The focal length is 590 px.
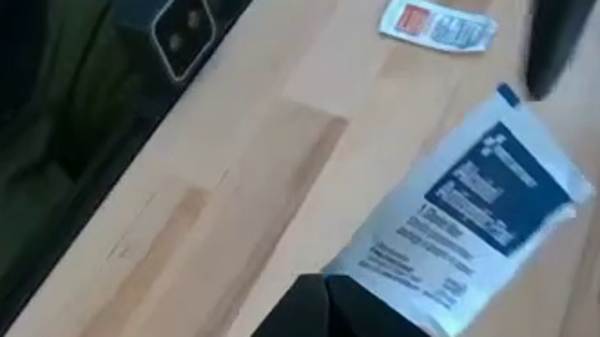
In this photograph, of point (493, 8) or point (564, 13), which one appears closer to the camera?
point (564, 13)

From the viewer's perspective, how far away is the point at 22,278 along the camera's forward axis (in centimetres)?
28.2

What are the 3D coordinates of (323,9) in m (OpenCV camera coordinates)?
(0.014, -0.095, 0.359)

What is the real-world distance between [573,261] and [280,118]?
15.9 centimetres

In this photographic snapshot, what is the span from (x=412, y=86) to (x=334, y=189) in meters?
0.08

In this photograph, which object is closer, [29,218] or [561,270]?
[561,270]

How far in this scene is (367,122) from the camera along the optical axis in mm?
312

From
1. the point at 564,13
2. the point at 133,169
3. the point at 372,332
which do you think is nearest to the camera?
the point at 372,332

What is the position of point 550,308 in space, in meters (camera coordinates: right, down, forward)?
(0.106, 0.060, 0.252)

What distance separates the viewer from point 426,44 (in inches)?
13.26

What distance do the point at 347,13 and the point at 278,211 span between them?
13.6 cm

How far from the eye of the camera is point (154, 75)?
31.2 cm

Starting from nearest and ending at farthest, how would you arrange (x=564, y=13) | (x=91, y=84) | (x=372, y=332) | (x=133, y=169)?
(x=372, y=332) < (x=564, y=13) < (x=133, y=169) < (x=91, y=84)

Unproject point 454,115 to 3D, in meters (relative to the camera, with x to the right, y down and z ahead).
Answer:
(0.079, -0.027, 0.310)

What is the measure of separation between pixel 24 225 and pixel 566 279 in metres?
0.42

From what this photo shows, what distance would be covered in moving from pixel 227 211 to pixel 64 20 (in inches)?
15.66

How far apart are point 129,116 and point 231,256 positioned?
105 millimetres

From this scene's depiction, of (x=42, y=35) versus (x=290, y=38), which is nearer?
(x=290, y=38)

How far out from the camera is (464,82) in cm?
32.0

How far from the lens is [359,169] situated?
0.976ft

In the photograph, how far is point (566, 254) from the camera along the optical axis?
0.26 meters

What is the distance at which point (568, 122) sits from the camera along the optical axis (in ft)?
0.99

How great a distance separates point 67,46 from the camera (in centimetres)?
57.8
